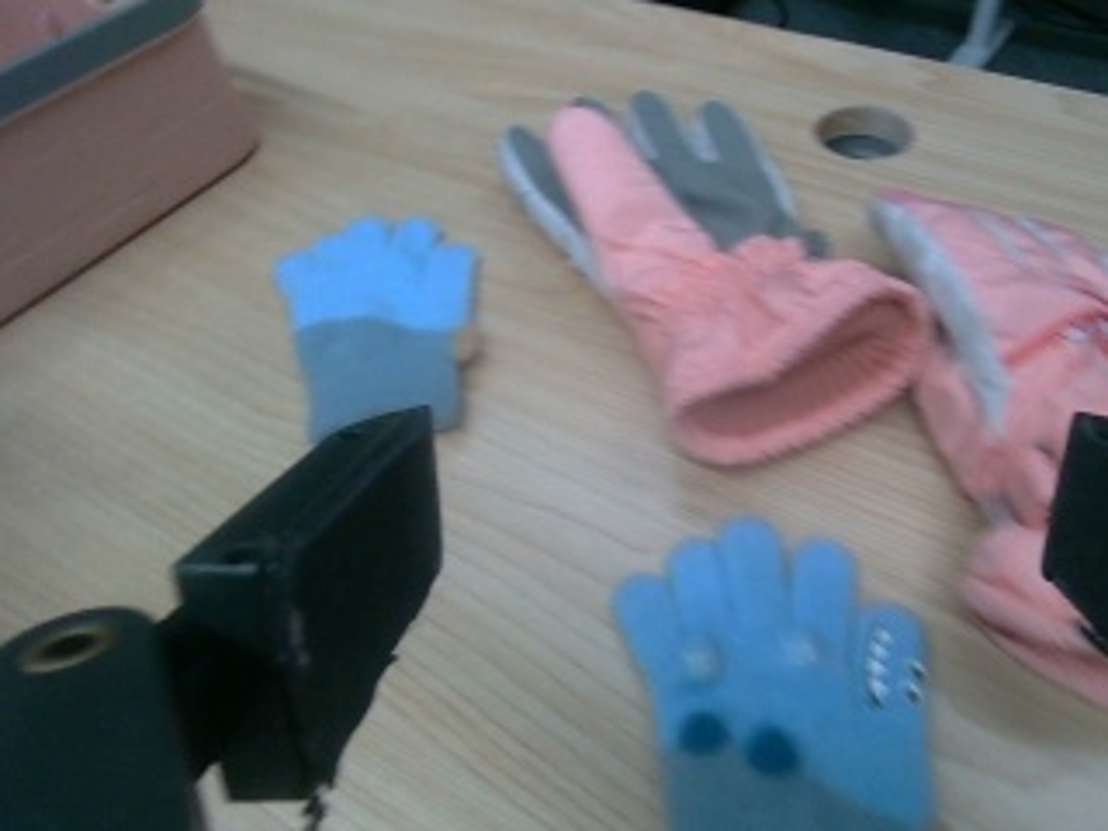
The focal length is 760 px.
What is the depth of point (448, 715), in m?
0.22
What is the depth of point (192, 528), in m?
0.27
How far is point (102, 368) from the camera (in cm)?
31.6
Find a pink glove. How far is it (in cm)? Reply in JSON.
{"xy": [1068, 334], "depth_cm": 23.4}
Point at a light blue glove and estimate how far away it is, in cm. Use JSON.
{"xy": [784, 669], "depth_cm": 21.1}
